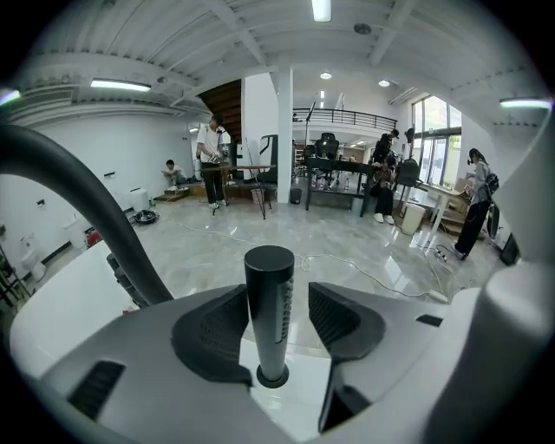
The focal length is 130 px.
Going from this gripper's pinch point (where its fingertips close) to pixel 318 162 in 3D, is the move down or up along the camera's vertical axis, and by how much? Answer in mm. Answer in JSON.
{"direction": "up", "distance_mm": 976}

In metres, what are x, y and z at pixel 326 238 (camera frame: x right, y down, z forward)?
(0.581, 0.198, 1.492)

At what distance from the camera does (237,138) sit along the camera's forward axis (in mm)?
4158

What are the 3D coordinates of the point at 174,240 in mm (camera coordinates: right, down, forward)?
(-1295, 244, 1400)

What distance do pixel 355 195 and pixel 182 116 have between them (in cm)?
562.6

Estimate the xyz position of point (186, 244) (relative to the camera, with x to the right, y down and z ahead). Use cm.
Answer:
(-106.4, 27.6, 133.7)

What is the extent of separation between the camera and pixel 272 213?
212.6cm

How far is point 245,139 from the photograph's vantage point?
250.1 cm

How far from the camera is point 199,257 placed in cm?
116.7

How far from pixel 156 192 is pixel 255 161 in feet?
10.32

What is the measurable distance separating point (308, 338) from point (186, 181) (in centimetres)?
468.0

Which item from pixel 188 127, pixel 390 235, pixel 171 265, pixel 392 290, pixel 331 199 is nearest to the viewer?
pixel 392 290

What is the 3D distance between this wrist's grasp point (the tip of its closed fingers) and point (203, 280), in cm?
111.6

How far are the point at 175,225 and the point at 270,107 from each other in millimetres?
3191

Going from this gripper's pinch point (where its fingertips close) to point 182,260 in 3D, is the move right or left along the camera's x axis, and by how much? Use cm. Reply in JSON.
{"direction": "left", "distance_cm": 95.3}

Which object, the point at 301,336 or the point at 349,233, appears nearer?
the point at 301,336

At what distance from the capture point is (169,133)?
294.8cm

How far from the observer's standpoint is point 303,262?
1138 mm

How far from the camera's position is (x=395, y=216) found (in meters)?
2.03

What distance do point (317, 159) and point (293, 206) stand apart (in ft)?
3.10

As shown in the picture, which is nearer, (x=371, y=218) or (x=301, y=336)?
(x=301, y=336)

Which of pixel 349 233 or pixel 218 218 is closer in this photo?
pixel 349 233

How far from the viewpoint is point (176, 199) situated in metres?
2.93

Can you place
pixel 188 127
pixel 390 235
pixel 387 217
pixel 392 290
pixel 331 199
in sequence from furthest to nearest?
1. pixel 188 127
2. pixel 331 199
3. pixel 387 217
4. pixel 390 235
5. pixel 392 290

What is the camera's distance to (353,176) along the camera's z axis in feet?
7.65

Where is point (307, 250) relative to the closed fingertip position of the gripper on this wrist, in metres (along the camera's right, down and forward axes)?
(0.297, 0.240, 1.188)

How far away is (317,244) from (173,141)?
509.1 cm
